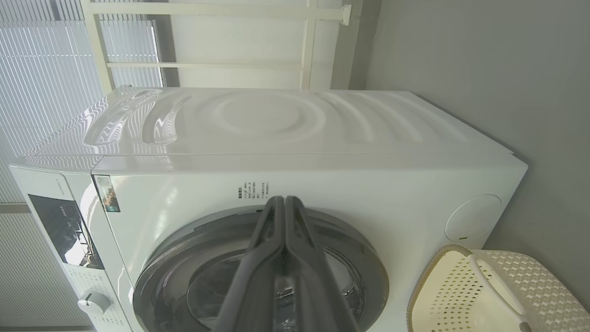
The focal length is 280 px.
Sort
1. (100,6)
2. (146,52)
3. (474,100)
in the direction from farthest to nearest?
(146,52) → (100,6) → (474,100)

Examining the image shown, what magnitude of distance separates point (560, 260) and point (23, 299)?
8.153ft

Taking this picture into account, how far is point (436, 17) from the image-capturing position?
0.659 metres

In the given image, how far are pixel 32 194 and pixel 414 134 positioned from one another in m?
0.614

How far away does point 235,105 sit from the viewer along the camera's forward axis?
56.6 cm

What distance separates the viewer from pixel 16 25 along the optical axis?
0.865 meters

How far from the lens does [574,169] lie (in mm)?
393

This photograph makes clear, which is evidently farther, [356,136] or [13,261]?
[13,261]

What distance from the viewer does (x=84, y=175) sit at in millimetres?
352

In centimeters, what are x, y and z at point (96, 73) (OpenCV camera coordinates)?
(-76.3, -35.5, 98.9)

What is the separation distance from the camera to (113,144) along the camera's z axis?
1.351 ft

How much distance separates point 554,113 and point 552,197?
123 millimetres

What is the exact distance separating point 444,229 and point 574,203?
0.172 meters

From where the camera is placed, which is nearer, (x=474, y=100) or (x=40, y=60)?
(x=474, y=100)

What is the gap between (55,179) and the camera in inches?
13.94

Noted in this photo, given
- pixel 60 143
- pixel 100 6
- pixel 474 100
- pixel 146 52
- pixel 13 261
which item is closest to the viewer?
pixel 60 143

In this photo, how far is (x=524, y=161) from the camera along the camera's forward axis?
46.7 cm

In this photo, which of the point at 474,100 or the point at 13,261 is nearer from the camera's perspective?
the point at 474,100

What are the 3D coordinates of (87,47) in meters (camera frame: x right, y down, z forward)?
(-0.765, -0.438, 0.939)

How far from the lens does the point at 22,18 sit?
858mm

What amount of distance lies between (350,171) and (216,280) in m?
0.319

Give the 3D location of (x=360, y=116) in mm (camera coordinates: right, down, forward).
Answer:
(128, -100, 566)

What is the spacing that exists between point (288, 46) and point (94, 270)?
0.911m
